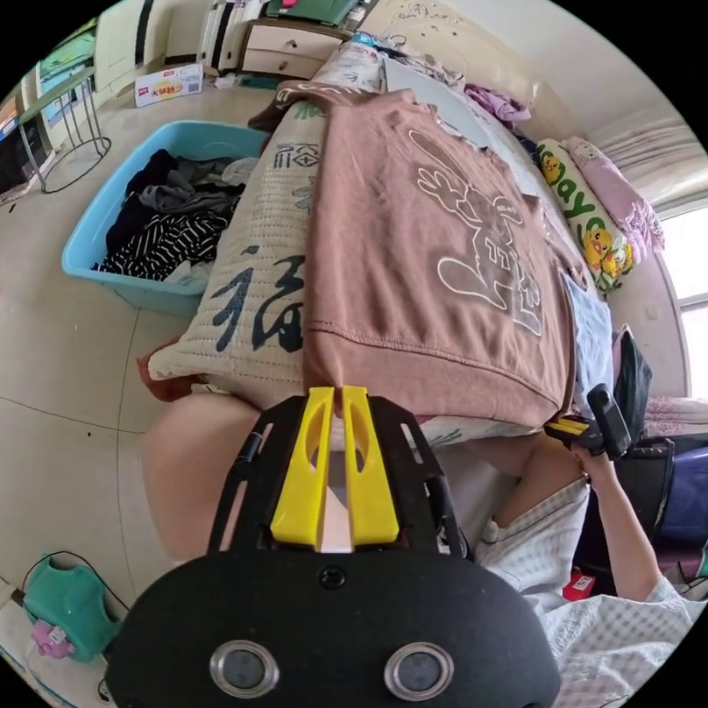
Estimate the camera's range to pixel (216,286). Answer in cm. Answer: Looks like 17.9cm.
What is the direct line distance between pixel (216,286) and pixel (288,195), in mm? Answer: approx 116mm
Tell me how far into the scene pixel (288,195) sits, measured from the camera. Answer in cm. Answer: 21.3cm.
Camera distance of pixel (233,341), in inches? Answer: Maybe 6.5in.
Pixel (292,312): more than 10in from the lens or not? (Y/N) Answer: N.
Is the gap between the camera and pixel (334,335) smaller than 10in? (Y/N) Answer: Y.
